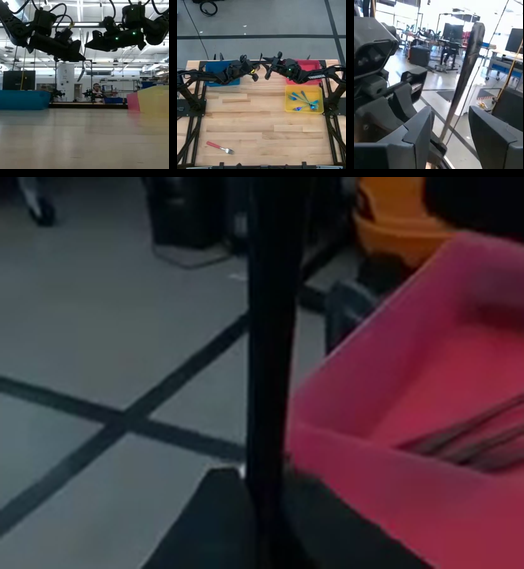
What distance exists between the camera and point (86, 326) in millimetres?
2547

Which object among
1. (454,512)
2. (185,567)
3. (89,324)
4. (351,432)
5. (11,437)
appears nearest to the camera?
(185,567)

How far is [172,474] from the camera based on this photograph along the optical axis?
1.848m

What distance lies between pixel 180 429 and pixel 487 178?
1.947 meters

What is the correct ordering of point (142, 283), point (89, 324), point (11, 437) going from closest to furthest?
point (11, 437), point (89, 324), point (142, 283)

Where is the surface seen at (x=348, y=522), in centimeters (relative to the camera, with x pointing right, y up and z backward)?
(0.9, -1.6, -8.9)

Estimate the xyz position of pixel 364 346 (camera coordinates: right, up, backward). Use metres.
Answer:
(0.054, 0.014, -0.446)

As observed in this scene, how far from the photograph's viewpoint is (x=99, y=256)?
10.028ft

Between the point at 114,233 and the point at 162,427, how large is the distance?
57.76 inches

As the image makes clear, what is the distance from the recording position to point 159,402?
2133 millimetres

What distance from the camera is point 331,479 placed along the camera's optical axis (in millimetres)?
380

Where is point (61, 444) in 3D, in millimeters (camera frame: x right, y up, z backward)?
(-495, -177, -1980)

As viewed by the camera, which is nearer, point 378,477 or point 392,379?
point 378,477

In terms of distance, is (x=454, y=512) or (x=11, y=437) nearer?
(x=454, y=512)

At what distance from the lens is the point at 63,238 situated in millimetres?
3247

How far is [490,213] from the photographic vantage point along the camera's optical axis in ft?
0.262

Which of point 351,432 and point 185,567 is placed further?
point 351,432

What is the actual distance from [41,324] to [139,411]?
2.249 ft

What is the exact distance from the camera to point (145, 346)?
2.400 meters

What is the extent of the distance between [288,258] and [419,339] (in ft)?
1.426

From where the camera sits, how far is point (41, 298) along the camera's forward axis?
276.6 cm

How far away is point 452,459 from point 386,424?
2.00 inches
